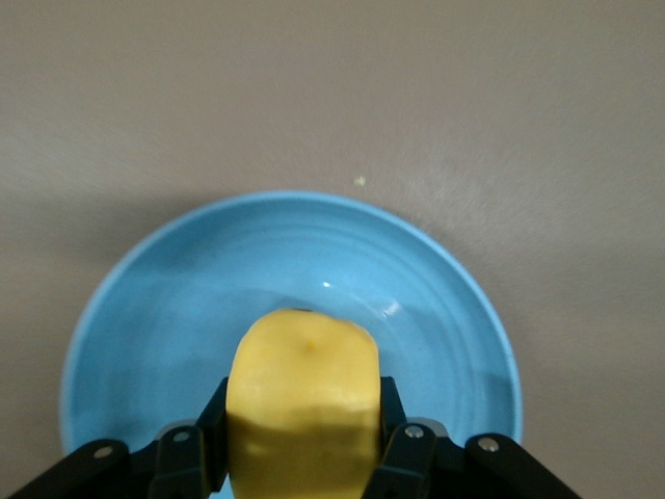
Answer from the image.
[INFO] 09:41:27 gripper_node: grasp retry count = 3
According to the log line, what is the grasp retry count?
The grasp retry count is 3.

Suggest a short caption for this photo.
Gripper holding a yellow object over a blue dish

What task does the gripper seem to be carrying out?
It seems to be picking up or putting down a yellow object over a blue dish.

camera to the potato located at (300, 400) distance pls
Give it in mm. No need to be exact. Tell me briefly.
Looks like 128 mm.

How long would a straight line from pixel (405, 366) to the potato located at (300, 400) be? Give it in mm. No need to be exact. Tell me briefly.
Estimated: 73 mm.

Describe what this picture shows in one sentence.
A black gripper holds a smooth, rounded yellow object above a round blue dish on a plain beige-grey surface.

